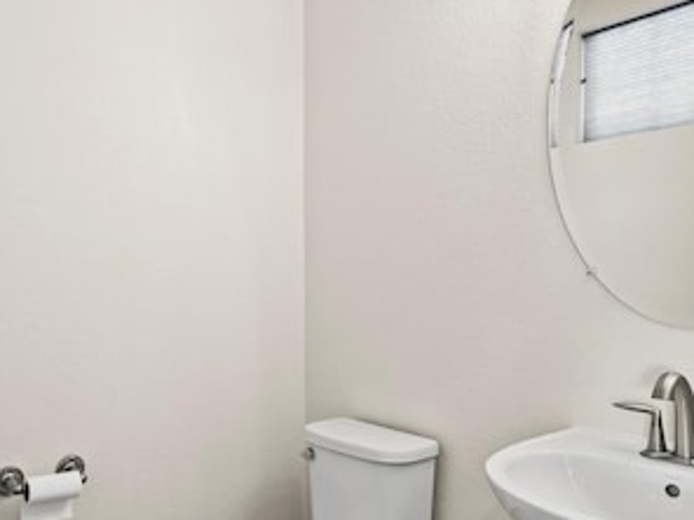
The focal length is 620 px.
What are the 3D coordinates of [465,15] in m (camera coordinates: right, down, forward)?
(0.28, -0.59, 1.57)

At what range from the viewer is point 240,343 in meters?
1.80

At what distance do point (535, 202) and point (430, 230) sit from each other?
29cm

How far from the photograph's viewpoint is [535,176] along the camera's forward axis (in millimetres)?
1419

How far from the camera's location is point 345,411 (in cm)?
181

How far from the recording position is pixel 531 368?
1406mm

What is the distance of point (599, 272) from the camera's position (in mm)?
1309

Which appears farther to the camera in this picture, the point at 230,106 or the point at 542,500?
the point at 230,106

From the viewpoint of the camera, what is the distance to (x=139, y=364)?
1580 mm

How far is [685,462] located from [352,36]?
1364 mm

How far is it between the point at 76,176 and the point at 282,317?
73 centimetres

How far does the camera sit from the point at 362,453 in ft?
4.97

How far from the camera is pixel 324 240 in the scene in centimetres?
191

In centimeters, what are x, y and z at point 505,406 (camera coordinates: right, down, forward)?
(36, 34, 145)

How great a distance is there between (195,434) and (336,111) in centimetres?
102

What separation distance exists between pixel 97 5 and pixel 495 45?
97 centimetres

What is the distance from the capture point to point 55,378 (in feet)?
4.71

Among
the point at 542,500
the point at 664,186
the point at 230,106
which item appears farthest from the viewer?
the point at 230,106

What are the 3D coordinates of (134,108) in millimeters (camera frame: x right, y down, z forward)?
(-553, -386, 1599)

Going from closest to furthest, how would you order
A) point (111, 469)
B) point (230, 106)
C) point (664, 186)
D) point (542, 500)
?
point (542, 500) → point (664, 186) → point (111, 469) → point (230, 106)

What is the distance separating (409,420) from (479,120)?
2.56 ft

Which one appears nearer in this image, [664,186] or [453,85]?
[664,186]
